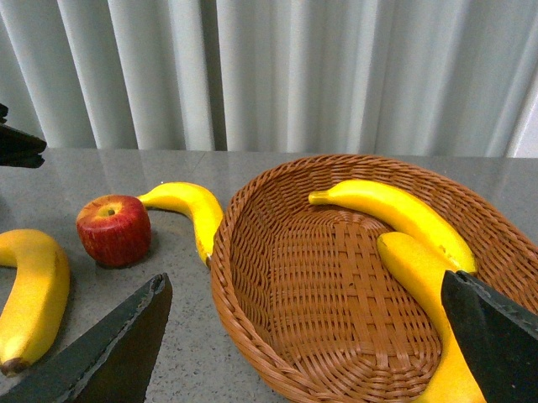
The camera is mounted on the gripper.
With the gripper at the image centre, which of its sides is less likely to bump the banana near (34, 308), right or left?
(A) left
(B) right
B
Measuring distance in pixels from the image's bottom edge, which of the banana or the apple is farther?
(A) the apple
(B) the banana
A
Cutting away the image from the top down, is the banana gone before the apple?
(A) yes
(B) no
B
